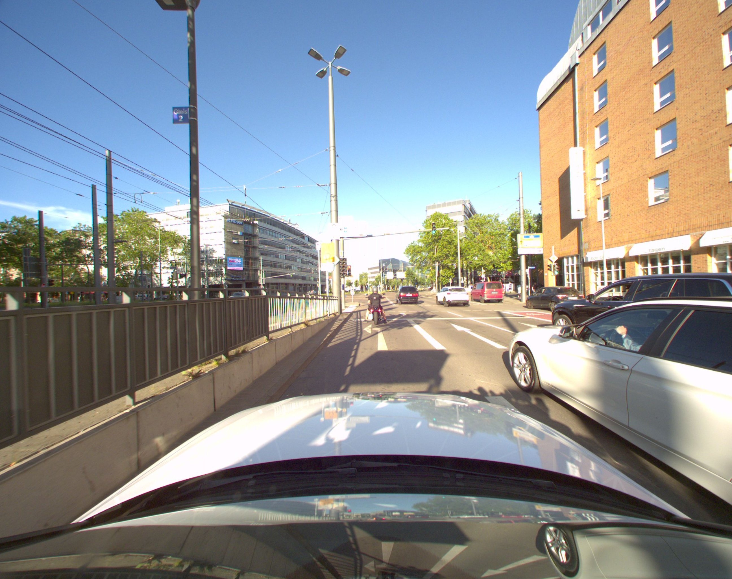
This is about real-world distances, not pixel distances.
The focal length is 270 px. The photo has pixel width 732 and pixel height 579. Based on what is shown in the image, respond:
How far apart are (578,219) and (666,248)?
818 cm

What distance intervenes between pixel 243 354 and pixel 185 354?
1065mm

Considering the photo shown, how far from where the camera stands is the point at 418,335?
865 cm

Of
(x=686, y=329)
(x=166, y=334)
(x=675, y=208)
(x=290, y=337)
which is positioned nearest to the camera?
(x=686, y=329)

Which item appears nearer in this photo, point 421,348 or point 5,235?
point 421,348

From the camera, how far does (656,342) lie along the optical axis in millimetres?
2231

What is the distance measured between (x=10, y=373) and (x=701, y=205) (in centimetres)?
2391

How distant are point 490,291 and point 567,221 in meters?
9.39

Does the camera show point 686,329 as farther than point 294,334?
No

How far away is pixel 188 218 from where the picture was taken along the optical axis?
328 centimetres

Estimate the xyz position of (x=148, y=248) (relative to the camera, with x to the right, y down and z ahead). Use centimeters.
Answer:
(-4591, -792, 5636)

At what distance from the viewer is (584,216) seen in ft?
72.6

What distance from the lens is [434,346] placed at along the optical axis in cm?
699

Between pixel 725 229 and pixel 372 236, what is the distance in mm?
18878

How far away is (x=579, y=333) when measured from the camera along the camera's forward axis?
2911 mm

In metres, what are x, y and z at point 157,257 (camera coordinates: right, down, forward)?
(-45.56, -6.47, 58.29)

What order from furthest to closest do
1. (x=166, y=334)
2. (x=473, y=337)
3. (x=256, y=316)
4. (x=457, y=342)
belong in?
1. (x=473, y=337)
2. (x=457, y=342)
3. (x=256, y=316)
4. (x=166, y=334)

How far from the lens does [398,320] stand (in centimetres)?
1268

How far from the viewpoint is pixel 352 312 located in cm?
1661

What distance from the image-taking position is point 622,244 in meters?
19.2

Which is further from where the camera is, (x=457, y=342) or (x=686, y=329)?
(x=457, y=342)

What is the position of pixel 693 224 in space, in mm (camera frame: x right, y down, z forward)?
(17495, -3404, 14879)

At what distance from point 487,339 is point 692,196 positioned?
17.0 metres
